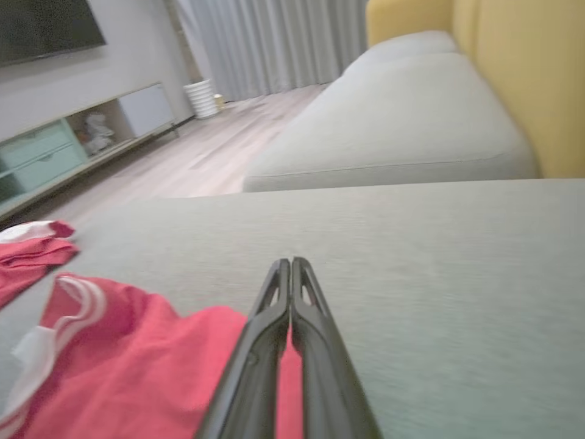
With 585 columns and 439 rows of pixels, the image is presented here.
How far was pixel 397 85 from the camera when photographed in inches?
35.73

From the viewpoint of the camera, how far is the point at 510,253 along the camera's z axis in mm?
232

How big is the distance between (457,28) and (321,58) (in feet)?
6.607

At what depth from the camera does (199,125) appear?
324.9cm

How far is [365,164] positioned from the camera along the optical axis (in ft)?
1.842

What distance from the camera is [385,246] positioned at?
27.2 centimetres

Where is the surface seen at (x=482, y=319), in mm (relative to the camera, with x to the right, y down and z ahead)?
(123, 64, 189)

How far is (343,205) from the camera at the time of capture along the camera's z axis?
36.4 cm

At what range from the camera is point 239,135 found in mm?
2422

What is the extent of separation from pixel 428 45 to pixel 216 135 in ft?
5.637

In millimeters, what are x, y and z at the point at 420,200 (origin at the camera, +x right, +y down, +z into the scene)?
(141, -21, 337)

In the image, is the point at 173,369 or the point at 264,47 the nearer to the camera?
the point at 173,369

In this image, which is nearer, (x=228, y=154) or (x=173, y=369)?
(x=173, y=369)

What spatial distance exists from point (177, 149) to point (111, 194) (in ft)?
2.433

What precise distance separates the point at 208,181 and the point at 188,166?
44.0 centimetres

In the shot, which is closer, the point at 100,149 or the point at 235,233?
the point at 235,233

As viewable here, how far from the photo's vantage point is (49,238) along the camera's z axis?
0.423 metres

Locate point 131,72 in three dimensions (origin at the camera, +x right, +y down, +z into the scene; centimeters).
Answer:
(-152.3, -138.8, 287.9)

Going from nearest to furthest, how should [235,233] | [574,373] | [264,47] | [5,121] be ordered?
[574,373], [235,233], [5,121], [264,47]

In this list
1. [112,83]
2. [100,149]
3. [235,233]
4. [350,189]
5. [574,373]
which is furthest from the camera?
[112,83]

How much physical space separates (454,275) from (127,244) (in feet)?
1.310

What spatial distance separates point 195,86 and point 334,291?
11.932ft

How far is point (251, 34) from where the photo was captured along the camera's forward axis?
3658 mm
